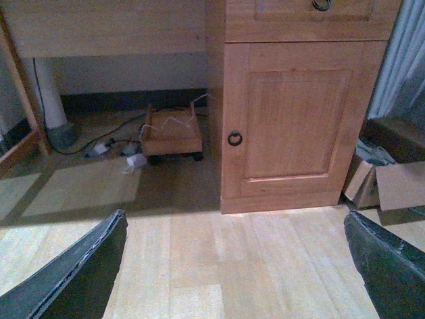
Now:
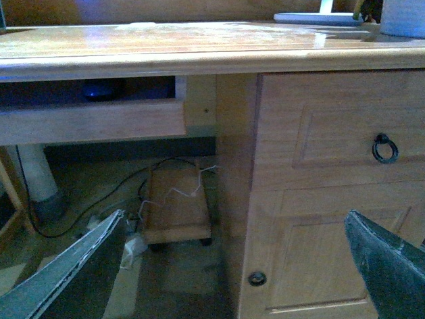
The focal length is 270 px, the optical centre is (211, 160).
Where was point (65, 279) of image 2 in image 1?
on the gripper
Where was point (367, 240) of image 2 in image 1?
on the gripper
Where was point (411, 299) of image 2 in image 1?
on the gripper
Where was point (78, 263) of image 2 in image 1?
on the gripper
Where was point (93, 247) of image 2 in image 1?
on the gripper
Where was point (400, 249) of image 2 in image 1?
on the gripper
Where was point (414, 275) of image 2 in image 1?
on the gripper
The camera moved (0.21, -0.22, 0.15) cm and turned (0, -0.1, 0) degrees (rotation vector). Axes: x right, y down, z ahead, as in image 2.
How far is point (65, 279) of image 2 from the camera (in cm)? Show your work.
In image 1: it moves with the camera, so can't triangulate
Depth by eye ≈ 6.6 cm
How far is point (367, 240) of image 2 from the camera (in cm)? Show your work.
In image 1: it moves with the camera, so can't triangulate
Depth by eye ≈ 8.8 cm
